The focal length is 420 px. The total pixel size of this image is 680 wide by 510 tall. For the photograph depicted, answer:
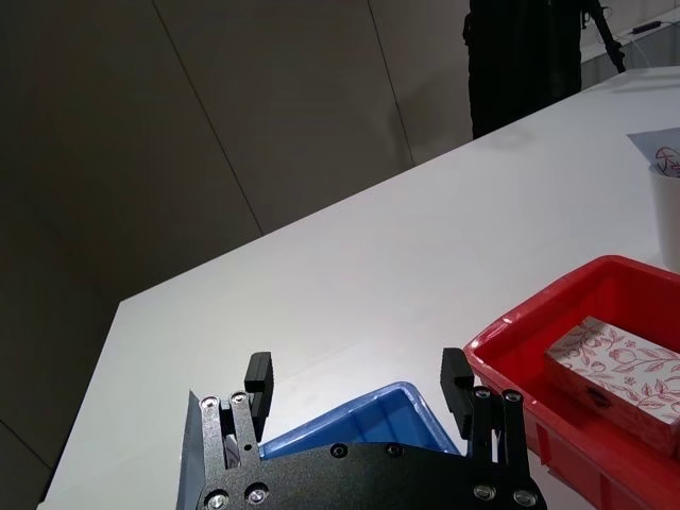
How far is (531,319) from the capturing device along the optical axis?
36.7 cm

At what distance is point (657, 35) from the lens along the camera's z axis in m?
2.298

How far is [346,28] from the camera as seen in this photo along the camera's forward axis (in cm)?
318.9

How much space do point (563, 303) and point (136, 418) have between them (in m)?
0.563

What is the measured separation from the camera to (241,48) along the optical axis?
3047 mm

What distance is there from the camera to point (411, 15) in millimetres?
3269

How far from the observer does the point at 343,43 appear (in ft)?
10.617

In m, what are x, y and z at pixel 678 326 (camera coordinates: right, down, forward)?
(0.291, 0.058, 0.356)

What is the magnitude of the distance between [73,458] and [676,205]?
788mm

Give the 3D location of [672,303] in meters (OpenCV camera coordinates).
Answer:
(0.284, 0.038, 0.353)

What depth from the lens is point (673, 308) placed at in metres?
0.354

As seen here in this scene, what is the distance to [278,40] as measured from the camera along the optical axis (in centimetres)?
309.9

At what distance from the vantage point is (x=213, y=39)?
296.0cm

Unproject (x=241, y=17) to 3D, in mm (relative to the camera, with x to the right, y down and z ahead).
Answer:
(-699, -1721, 2949)
